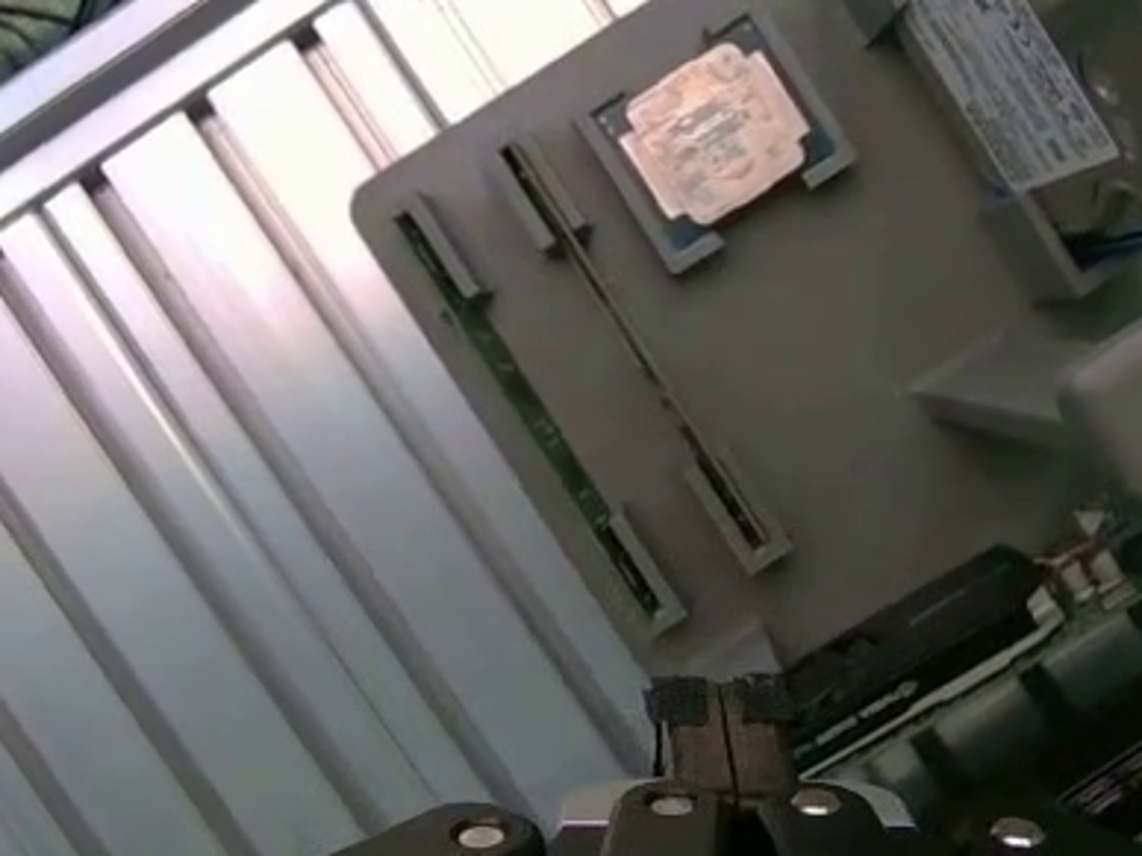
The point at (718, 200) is two centimetres above the table.
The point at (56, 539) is zero centimetres above the table.
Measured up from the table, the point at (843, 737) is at eight centimetres.
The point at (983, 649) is eight centimetres above the table.
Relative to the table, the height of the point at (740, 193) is two centimetres.
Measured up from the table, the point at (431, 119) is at zero centimetres.
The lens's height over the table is thirty-six centimetres.
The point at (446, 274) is three centimetres above the table.
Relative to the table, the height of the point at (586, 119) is two centimetres.
